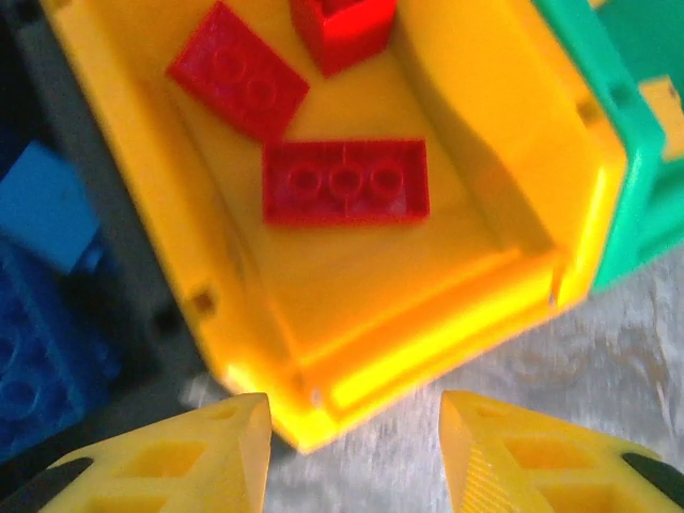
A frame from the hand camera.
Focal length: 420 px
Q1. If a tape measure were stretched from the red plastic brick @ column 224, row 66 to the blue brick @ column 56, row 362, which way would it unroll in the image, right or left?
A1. Left.

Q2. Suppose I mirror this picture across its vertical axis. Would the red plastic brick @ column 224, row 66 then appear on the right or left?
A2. Right.

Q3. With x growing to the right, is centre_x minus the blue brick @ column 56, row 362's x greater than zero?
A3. Yes.

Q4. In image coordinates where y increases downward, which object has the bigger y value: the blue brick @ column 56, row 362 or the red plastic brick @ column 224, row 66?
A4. The blue brick.

